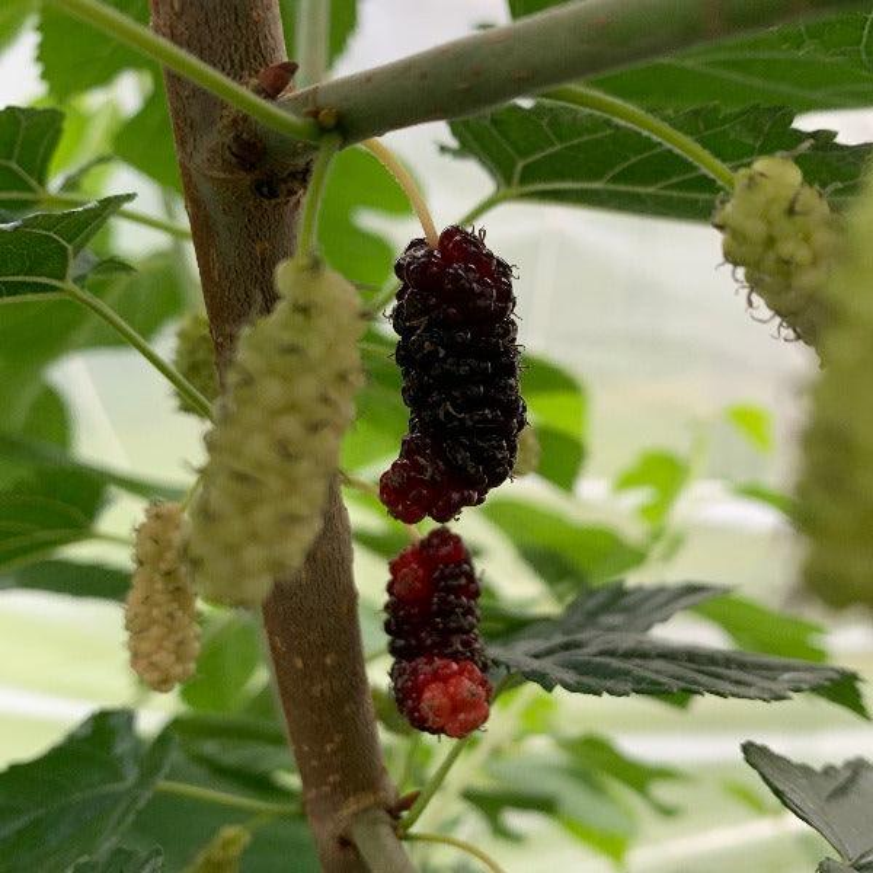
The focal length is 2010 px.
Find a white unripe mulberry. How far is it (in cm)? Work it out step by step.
Pixel: (278, 438)
Opposite edges: (229, 604), (328, 269)
Size in the image = √((328 - 229)² + (604 - 269)²) = 349 px
Real size ≈ 3.0 cm
Distance = focal length × real size / size in the image = 2010 × 3.0 / 349 = 17.3 cm
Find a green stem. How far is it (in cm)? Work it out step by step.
Pixel: (643, 127)
Opposite edges: (553, 88), (732, 172)
Size in the image = √((732 - 553)² + (172 - 88)²) = 198 px
Real size ≈ 1.9 cm
Distance = focal length × real size / size in the image = 2010 × 1.9 / 198 = 19.3 cm
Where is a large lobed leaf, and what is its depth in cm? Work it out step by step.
Pixel: (649, 659)
Opposite edges: (495, 645), (856, 677)
Size in the image = √((856 - 495)² + (677 - 645)²) = 362 px
Real size ≈ 4.7 cm
Distance = focal length × real size / size in the image = 2010 × 4.7 / 362 = 26.1 cm
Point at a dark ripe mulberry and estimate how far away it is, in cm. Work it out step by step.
Pixel: (453, 376)
Opposite edges: (447, 518), (459, 227)
Size in the image = √((459 - 447)² + (518 - 227)²) = 291 px
Real size ≈ 3.1 cm
Distance = focal length × real size / size in the image = 2010 × 3.1 / 291 = 21.4 cm
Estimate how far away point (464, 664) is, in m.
0.25
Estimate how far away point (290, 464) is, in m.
0.17
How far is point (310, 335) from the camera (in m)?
0.17
